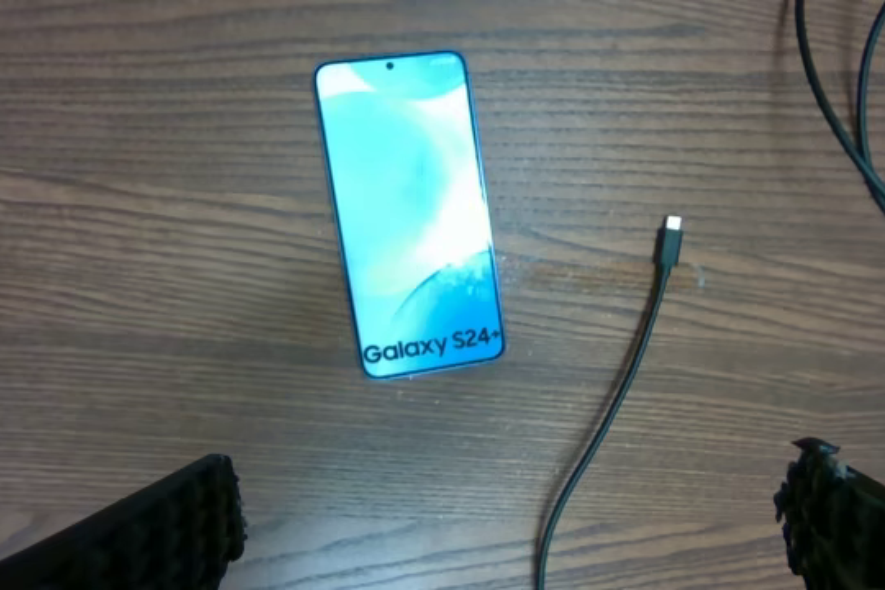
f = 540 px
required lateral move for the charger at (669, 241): right
